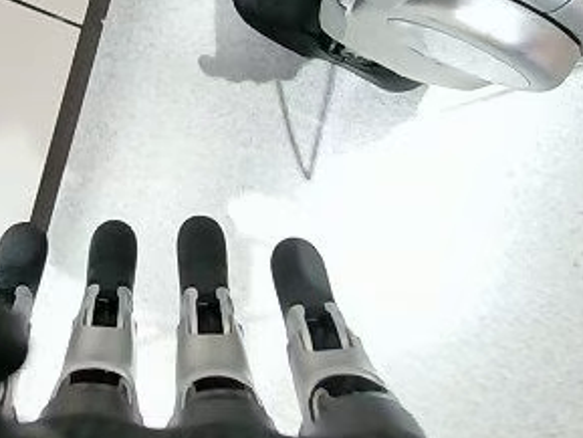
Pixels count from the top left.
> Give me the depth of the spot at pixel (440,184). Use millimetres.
614 millimetres
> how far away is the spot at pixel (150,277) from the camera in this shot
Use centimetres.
59.7 centimetres
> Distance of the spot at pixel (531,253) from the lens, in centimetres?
62.9 centimetres
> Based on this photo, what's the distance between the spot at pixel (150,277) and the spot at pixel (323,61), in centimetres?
26.0 centimetres
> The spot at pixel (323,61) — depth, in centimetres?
59.2 centimetres
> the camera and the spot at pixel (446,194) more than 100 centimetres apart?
no
